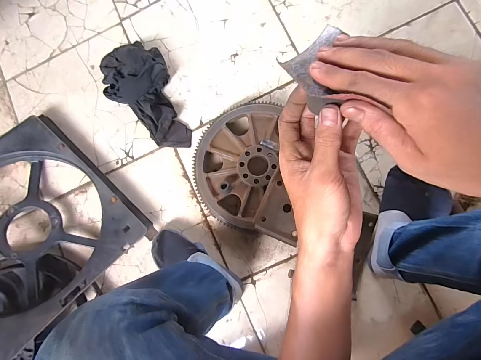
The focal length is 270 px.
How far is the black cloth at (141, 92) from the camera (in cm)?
71.8
